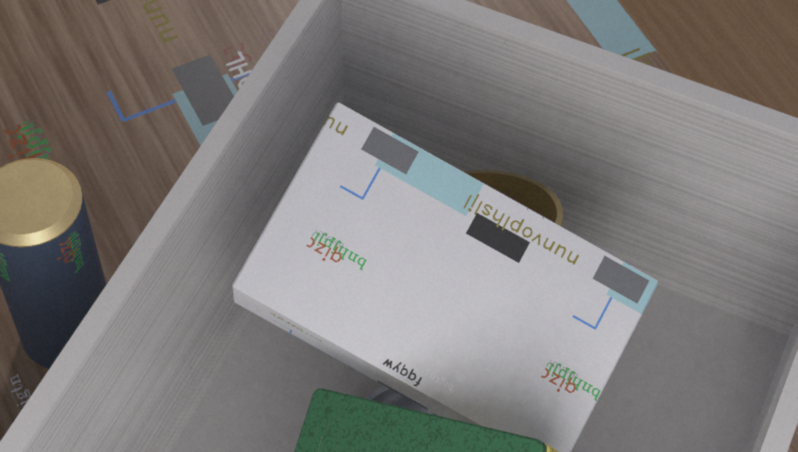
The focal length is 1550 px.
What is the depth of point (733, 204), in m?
0.81
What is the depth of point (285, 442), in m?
0.83
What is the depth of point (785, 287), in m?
0.84
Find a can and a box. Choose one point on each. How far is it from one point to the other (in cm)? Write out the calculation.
Can: pixel (46, 255), depth ≈ 76.2 cm
Box: pixel (441, 285), depth ≈ 68.4 cm
Offset across the image ≈ 19.2 cm
Depth offset = 76.2 − 68.4 = 7.8 cm
Straight-line distance = √(offset across the image² + depth offset²) = √(19.2² + 7.8²) = 20.7 cm
